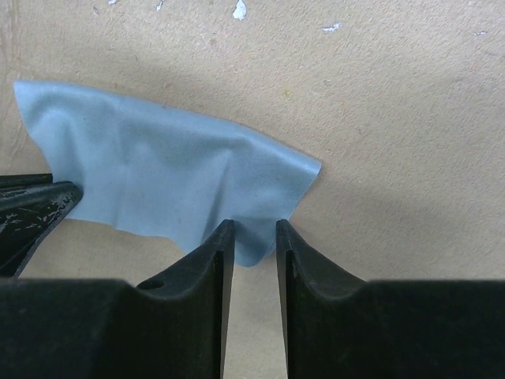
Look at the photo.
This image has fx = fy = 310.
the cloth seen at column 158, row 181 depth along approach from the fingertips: 17mm
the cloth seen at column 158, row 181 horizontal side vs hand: Left
